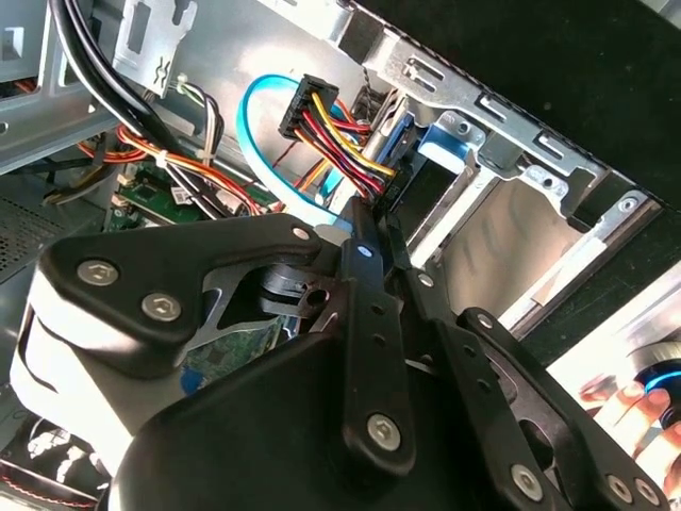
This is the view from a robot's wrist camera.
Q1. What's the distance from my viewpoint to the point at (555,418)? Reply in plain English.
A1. The z-distance from the camera to the point at (555,418) is 0.094 m.

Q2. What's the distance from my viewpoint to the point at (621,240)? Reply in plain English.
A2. The z-distance from the camera to the point at (621,240) is 0.138 m.

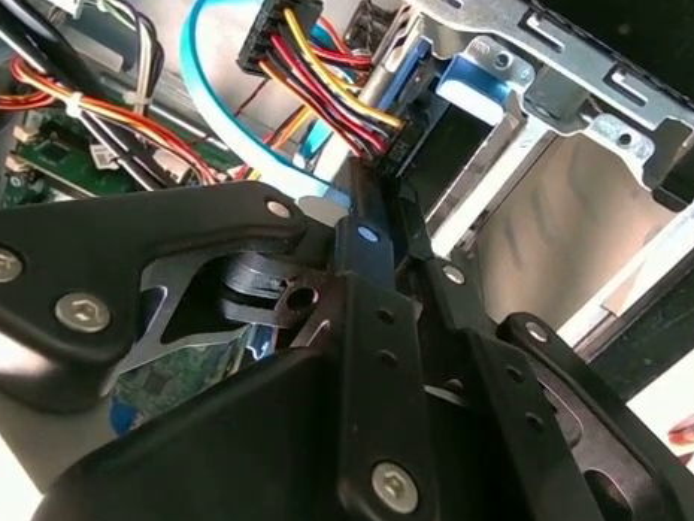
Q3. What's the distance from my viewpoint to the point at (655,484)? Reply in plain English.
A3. The z-distance from the camera to the point at (655,484) is 0.094 m.

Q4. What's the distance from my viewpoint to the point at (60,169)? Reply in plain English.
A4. The z-distance from the camera to the point at (60,169) is 0.293 m.

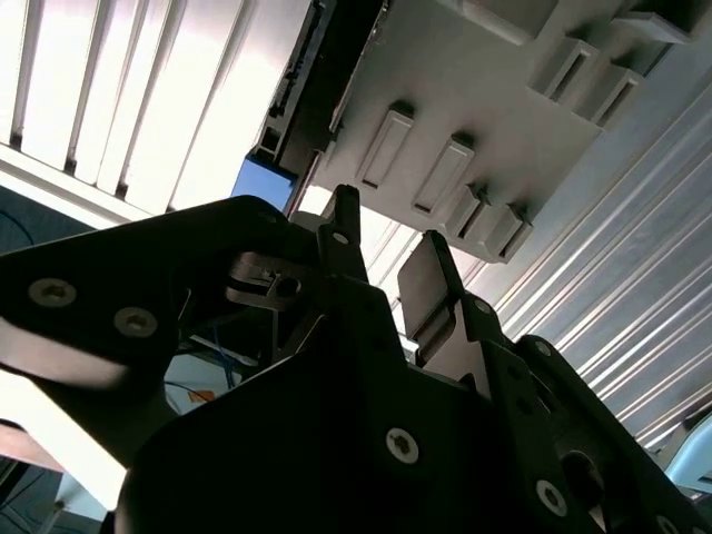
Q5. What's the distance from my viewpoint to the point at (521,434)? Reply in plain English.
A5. The z-distance from the camera to the point at (521,434) is 0.076 m.

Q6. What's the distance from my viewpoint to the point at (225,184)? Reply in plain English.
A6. The z-distance from the camera to the point at (225,184) is 0.335 m.

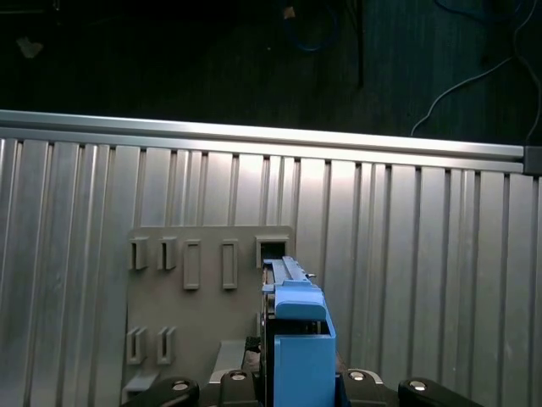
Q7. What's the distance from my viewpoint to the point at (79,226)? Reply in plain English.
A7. The z-distance from the camera to the point at (79,226) is 0.421 m.

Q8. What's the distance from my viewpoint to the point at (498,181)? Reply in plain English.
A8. The z-distance from the camera to the point at (498,181) is 0.436 m.

